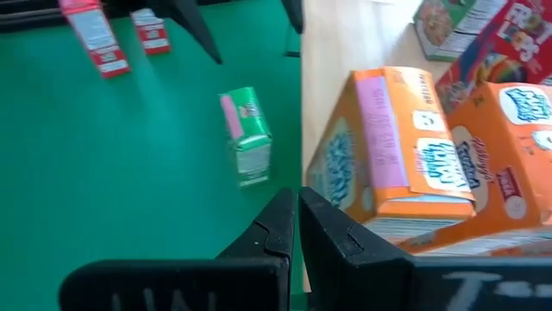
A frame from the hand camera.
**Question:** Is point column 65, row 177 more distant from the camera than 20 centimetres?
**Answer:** yes

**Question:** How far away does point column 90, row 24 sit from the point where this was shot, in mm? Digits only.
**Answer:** 366

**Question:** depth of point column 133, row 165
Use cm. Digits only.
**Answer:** 38.6

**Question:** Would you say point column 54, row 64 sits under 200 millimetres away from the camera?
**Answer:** no

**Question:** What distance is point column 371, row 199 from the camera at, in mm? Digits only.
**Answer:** 111

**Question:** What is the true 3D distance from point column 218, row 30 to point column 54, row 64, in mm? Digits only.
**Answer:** 278

